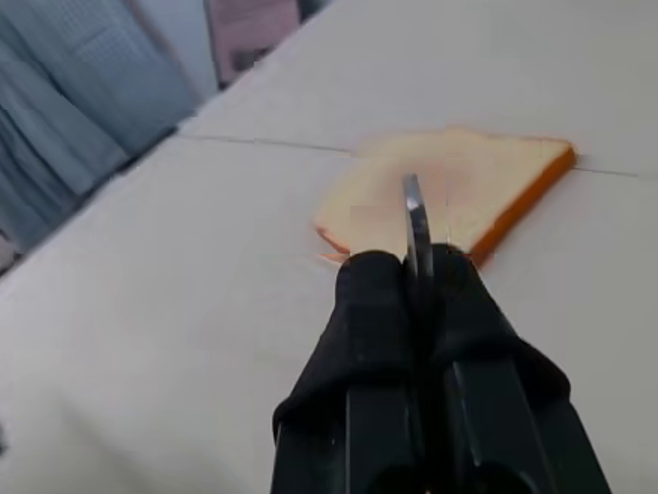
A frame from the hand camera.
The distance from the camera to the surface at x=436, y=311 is 7.6cm.
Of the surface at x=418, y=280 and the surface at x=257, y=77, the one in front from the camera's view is the surface at x=418, y=280.
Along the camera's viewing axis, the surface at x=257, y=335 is 32.1cm out.
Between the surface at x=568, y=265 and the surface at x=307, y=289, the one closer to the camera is the surface at x=568, y=265.
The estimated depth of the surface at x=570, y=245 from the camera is 25.8cm.
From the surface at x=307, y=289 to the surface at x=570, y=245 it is 14.0cm.
